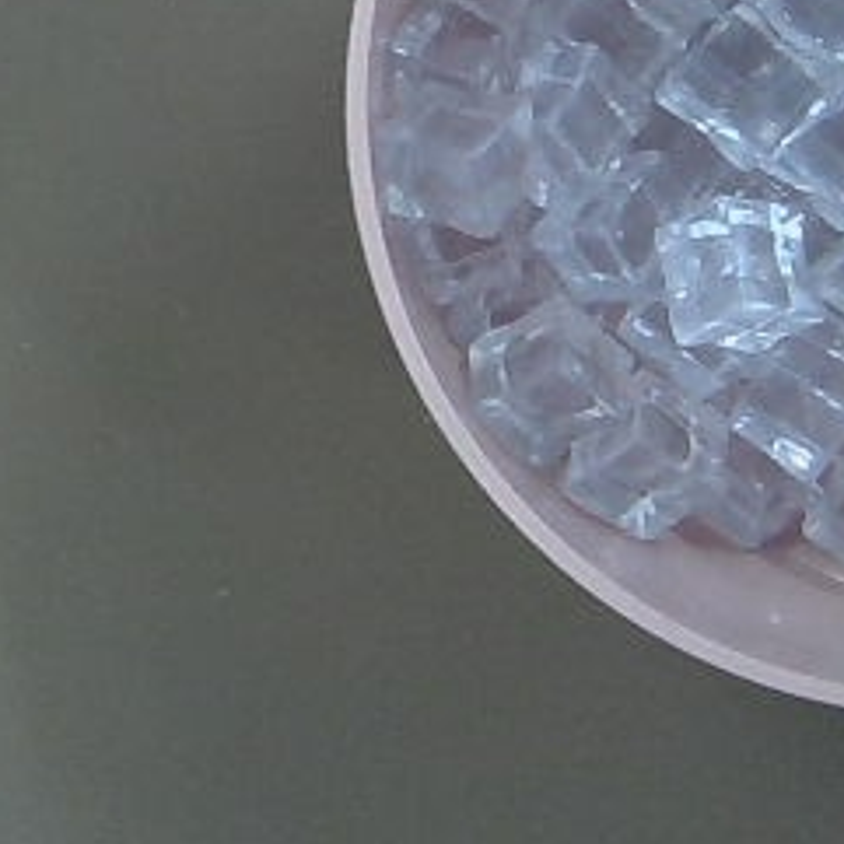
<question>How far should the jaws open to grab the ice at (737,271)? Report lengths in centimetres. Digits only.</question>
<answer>2.7</answer>
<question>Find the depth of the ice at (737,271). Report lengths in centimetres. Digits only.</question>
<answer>30.9</answer>
